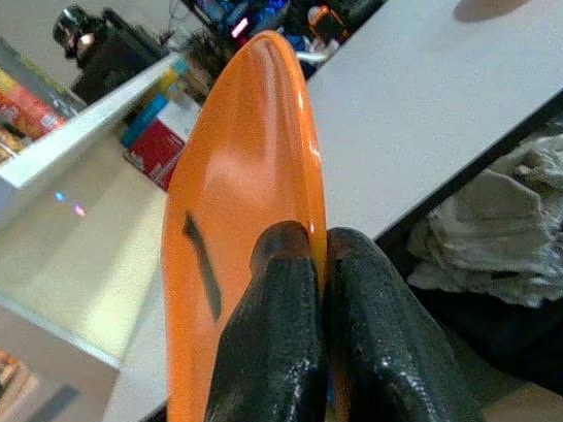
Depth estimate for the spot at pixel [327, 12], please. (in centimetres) About 99 centimetres.
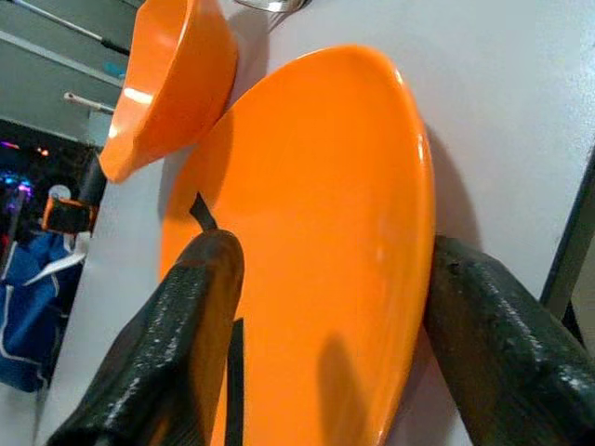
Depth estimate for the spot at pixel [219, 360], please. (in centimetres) About 8 centimetres.
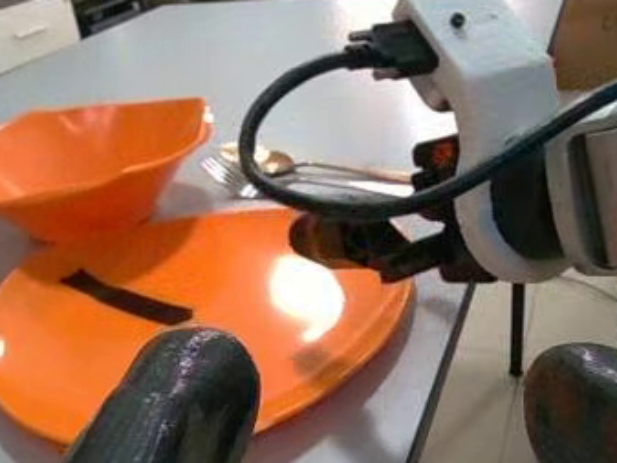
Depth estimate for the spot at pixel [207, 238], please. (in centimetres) About 46 centimetres.
